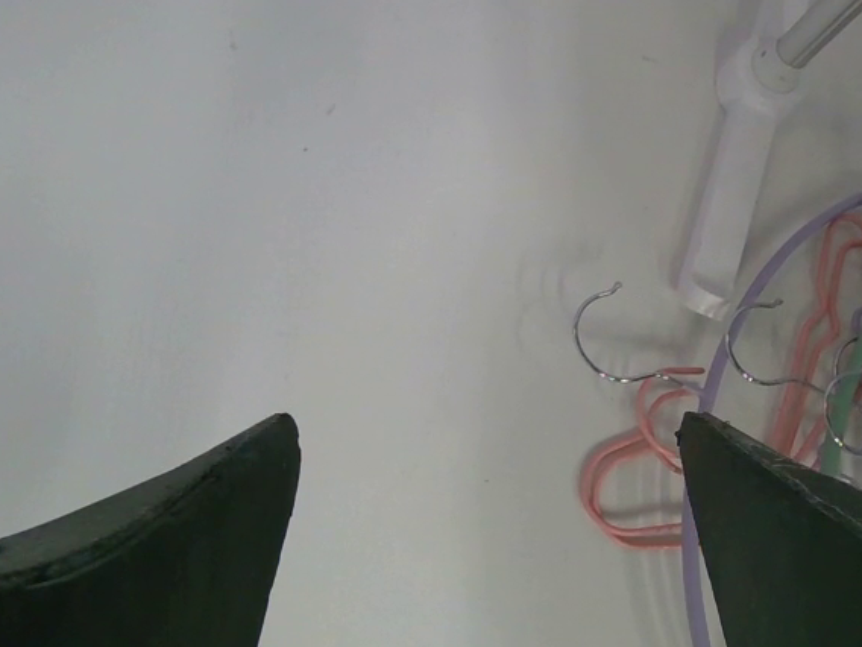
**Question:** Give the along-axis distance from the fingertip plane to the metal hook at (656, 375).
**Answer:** About 6.3 inches along the axis.

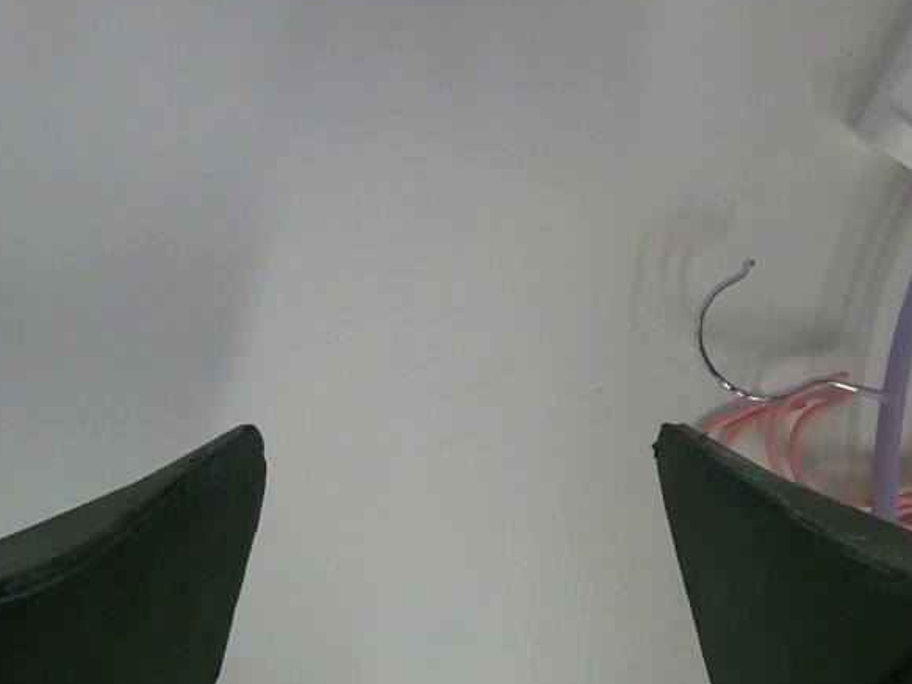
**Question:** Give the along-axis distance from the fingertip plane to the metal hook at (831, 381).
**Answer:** About 3.9 inches along the axis.

